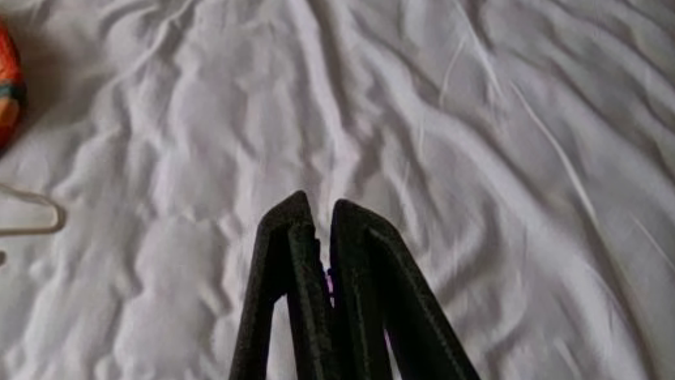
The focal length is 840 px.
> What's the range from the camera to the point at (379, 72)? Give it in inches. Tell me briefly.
It's roughly 27.2 inches from the lens.
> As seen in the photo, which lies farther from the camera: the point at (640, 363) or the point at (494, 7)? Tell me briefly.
It's the point at (494, 7).
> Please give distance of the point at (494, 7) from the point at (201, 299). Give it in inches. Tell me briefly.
Somewhere around 14.6 inches.
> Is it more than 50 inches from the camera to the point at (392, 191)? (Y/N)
N
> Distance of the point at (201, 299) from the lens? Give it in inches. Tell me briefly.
Roughly 22.0 inches.
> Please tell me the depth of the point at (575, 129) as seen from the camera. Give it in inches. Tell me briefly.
It's about 26.3 inches away.
